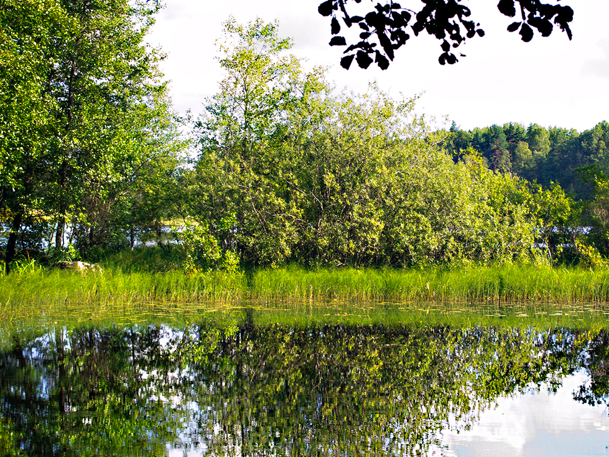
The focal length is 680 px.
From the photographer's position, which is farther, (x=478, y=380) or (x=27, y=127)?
(x=27, y=127)

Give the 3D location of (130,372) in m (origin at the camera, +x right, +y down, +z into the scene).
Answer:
(-2.64, 2.18, 10.42)

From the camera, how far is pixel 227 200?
71.6ft

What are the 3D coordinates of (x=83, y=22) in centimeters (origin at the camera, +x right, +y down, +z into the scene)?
(-656, -612, 2052)

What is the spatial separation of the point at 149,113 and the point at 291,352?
12.8 m

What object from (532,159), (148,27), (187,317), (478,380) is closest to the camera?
(478,380)

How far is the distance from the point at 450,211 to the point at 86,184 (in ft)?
37.9

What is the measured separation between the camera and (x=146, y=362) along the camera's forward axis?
36.4ft

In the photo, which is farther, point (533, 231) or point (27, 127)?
point (533, 231)

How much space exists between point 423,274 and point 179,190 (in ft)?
33.0

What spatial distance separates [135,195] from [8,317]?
36.8 feet

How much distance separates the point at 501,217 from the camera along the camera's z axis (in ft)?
74.8

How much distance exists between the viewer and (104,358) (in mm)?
11377

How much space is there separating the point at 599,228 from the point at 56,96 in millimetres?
22354

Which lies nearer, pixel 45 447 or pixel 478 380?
pixel 45 447

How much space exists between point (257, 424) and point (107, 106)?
1553 cm

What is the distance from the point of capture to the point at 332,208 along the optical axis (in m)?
22.3

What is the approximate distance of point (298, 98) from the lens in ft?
76.1

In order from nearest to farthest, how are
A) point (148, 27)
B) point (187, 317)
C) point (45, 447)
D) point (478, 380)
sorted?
point (45, 447) < point (478, 380) < point (187, 317) < point (148, 27)

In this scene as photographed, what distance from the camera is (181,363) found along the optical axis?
36.0 ft

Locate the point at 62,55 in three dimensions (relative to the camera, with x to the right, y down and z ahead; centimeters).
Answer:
(-709, -509, 2025)

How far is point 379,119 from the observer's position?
22.6m

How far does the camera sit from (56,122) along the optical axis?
64.7ft
